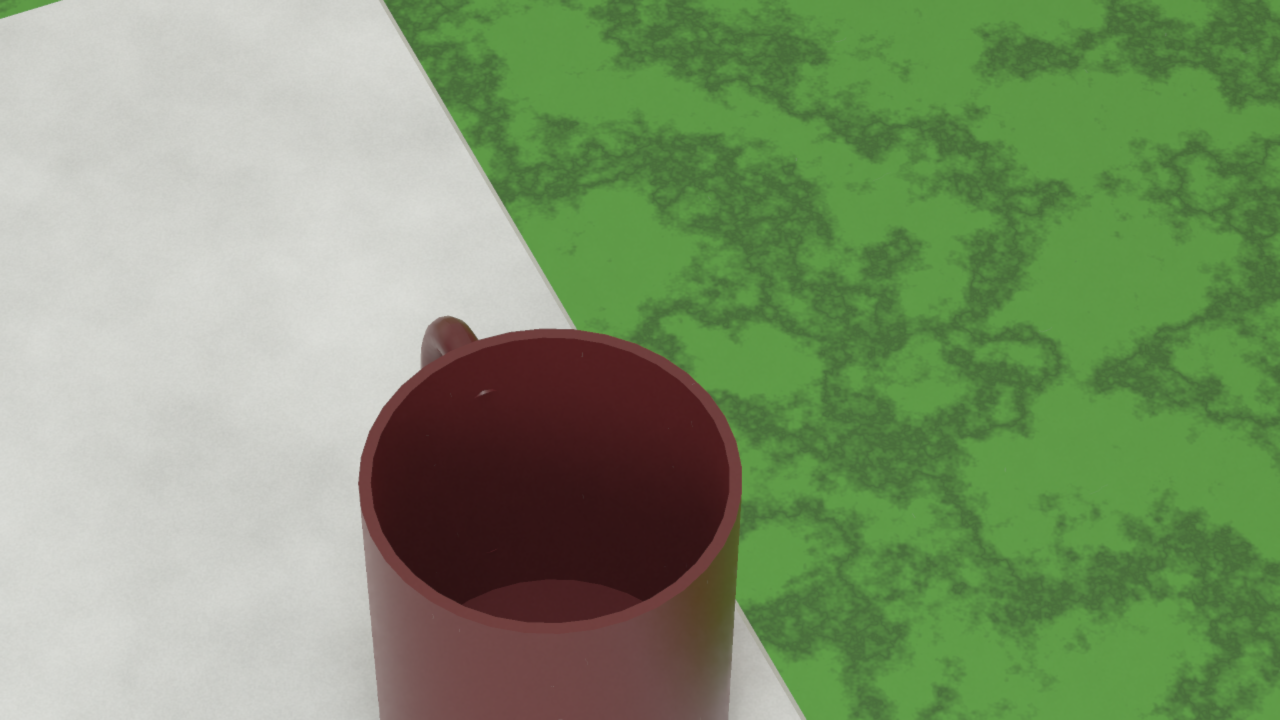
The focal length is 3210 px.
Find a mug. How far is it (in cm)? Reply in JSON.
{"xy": [550, 533], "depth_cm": 85.8}
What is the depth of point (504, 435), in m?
0.822
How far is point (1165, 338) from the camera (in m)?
1.867
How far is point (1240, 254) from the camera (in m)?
1.909
